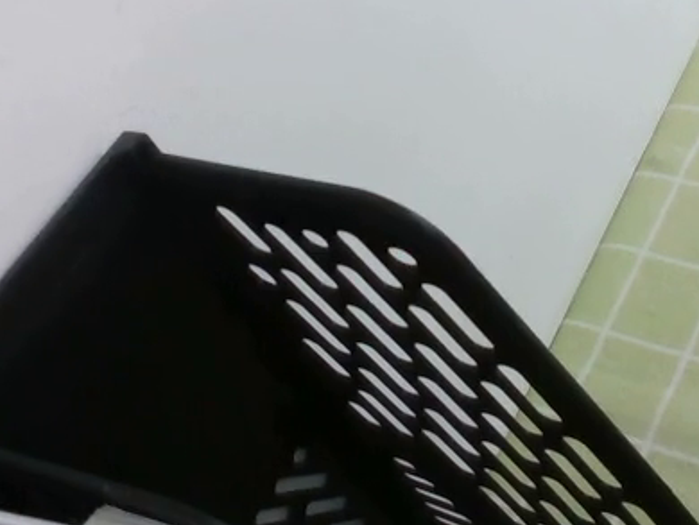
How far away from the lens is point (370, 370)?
0.327 m

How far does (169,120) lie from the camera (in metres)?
0.287

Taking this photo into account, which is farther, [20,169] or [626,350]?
[626,350]

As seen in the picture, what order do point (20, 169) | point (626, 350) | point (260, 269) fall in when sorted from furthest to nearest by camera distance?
1. point (626, 350)
2. point (260, 269)
3. point (20, 169)

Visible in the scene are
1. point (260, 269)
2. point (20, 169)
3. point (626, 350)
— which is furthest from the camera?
point (626, 350)

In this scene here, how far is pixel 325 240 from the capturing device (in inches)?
10.45

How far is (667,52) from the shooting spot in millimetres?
612

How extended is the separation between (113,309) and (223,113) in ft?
0.206

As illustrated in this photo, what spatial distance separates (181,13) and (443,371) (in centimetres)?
11.9

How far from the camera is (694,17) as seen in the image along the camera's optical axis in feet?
2.099

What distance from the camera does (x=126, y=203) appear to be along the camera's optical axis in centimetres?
27.5

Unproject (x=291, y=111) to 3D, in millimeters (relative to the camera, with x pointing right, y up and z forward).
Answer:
(-18, 46, 330)

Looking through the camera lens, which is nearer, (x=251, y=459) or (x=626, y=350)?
(x=251, y=459)

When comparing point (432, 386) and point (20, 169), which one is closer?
point (20, 169)

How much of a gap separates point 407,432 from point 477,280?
12.8 centimetres

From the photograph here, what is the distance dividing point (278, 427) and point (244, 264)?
0.075 meters

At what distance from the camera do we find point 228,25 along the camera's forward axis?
29.9 centimetres

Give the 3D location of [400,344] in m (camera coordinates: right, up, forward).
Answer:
(0.014, -0.023, 0.297)

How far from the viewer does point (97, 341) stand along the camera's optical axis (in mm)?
281

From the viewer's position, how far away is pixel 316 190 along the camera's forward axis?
0.816ft

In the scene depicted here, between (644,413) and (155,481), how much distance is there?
0.279 metres

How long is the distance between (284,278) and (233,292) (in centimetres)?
2.4

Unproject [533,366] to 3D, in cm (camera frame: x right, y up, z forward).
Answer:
(4.5, -2.6, 26.4)
